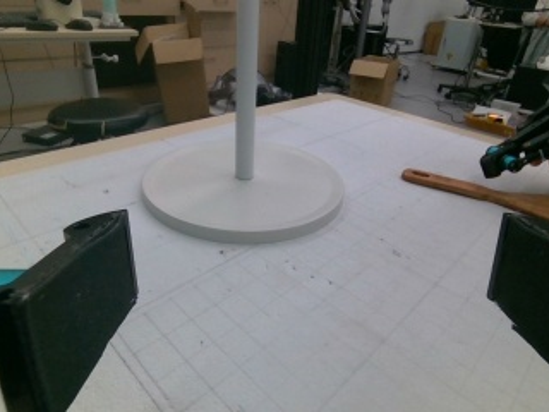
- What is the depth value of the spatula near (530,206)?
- Roughly 16.1 inches
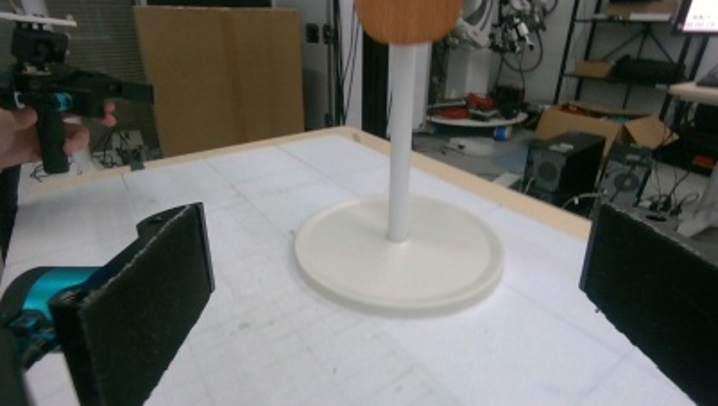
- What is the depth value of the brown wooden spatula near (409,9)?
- Roughly 11.1 inches
